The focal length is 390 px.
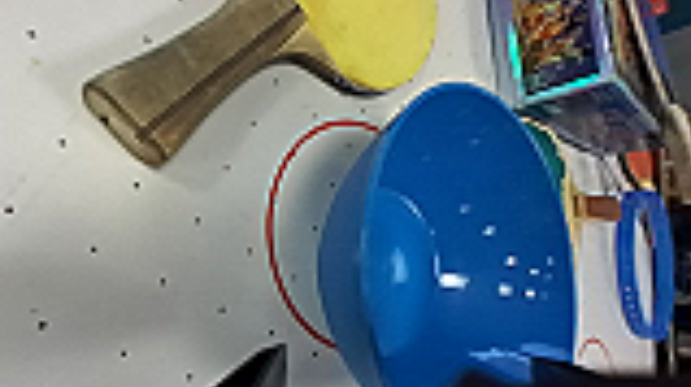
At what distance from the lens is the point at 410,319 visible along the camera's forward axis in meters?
0.226

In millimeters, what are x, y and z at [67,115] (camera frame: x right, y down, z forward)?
(-95, -27, 134)

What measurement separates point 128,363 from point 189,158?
78 mm

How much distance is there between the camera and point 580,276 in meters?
0.412

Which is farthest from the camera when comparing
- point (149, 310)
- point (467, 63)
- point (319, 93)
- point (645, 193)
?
point (645, 193)

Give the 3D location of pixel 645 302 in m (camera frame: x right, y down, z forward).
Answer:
(0.413, 0.150, 0.544)

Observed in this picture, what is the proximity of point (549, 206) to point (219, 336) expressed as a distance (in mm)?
184

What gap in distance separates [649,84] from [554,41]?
14.0 cm

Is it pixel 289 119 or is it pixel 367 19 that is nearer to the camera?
pixel 289 119

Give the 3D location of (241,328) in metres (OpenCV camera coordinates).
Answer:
(-0.043, 0.056, 0.163)

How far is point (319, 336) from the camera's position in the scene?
0.188m

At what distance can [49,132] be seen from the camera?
0.427 ft

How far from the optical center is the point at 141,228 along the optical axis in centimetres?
14.4

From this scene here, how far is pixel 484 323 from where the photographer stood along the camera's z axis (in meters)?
0.224

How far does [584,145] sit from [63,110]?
0.480 meters

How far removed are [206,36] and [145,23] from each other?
2.9 cm

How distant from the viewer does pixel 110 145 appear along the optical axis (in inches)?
5.58

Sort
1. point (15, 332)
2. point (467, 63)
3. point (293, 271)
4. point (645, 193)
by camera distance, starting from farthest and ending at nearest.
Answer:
point (645, 193) → point (467, 63) → point (293, 271) → point (15, 332)

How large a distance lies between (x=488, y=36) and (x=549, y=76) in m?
0.070

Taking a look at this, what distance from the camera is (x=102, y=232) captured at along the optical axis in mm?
136

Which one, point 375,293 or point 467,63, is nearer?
point 375,293

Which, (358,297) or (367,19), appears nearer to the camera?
(358,297)

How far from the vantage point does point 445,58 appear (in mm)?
299
